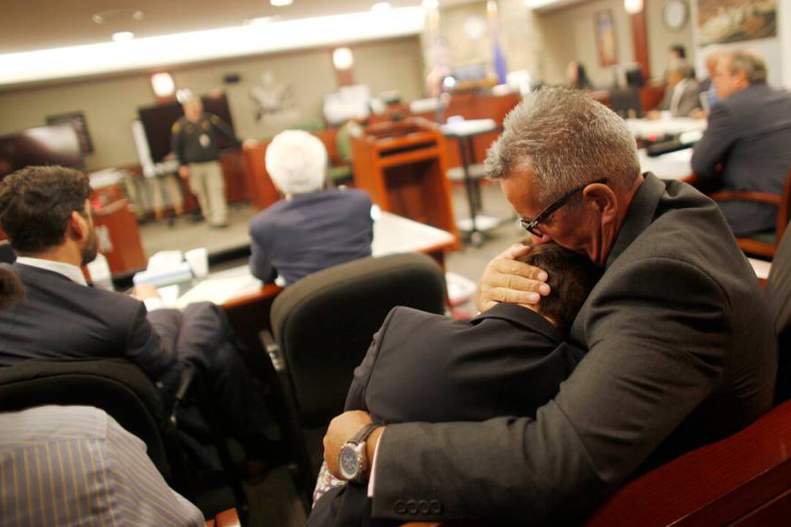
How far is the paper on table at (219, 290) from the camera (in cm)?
235.7
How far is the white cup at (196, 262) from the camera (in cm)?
252.7
